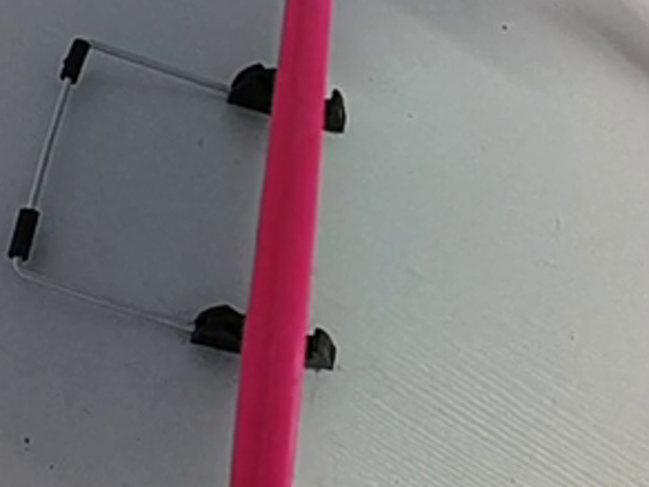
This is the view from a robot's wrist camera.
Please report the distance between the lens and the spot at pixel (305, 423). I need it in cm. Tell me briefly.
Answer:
Estimated at 38.6 cm.
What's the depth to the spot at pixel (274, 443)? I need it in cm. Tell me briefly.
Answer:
Somewhere near 7.3 cm.
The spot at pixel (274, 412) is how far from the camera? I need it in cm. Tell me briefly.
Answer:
Approximately 7.3 cm.
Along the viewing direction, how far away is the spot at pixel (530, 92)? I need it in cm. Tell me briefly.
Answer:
Roughly 55.5 cm from the viewpoint.
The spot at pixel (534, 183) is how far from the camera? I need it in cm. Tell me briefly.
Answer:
Looks like 51.3 cm.
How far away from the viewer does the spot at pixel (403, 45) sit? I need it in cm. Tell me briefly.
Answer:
I'd estimate 53.0 cm.
